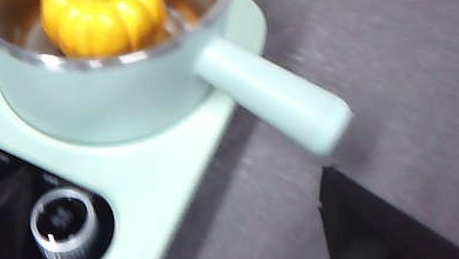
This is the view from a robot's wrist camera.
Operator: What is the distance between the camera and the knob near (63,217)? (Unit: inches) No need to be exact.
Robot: 11 inches.
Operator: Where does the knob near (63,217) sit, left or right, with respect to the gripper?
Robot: Left.
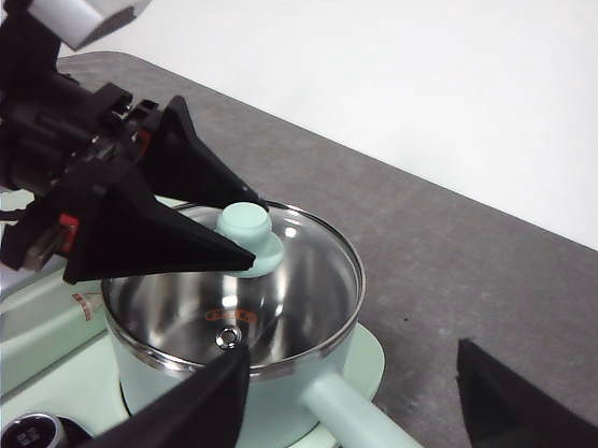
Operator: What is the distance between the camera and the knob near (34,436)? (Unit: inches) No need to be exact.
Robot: 11 inches.
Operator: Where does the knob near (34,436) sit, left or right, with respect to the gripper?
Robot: Left.
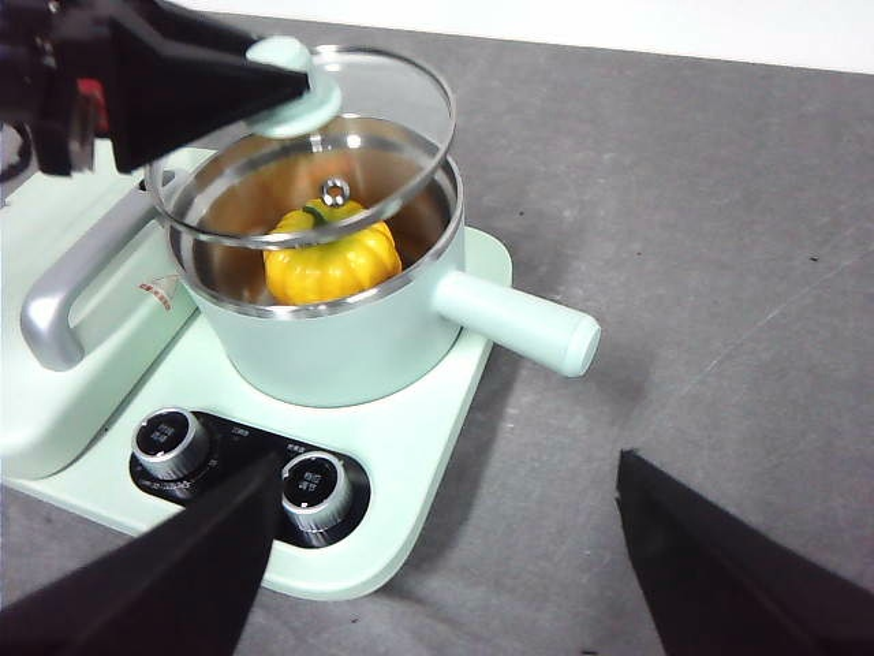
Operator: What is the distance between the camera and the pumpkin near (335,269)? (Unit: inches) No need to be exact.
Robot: 14 inches.
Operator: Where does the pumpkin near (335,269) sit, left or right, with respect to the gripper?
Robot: Left.
